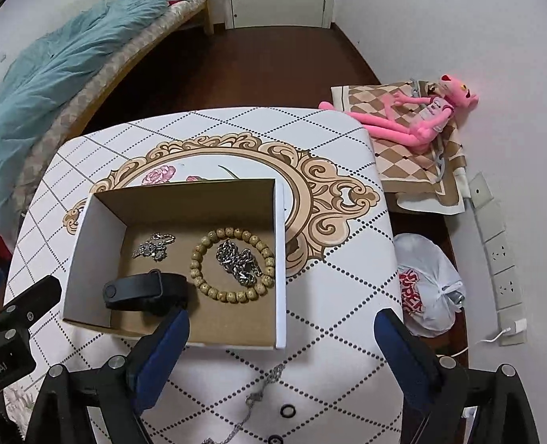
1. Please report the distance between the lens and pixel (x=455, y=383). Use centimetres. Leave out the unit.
4.7
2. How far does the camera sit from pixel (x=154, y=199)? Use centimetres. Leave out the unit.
20.0
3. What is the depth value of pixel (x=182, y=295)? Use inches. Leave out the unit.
7.4
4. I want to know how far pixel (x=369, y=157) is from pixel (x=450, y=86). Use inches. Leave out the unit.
18.6
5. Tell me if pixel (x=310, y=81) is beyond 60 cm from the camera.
Yes
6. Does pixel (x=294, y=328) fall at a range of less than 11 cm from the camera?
No
